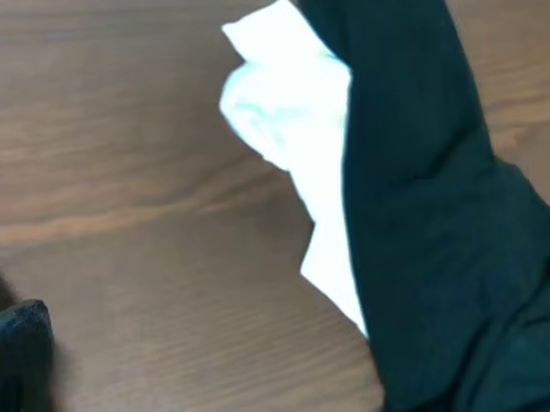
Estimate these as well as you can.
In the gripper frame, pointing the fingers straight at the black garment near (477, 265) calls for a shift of 127 millimetres to the right and 166 millimetres down.
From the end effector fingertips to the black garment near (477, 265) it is 327 millimetres.
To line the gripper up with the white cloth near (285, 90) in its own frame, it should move 22 millimetres to the left and 70 millimetres down.
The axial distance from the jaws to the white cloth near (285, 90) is 383 millimetres.
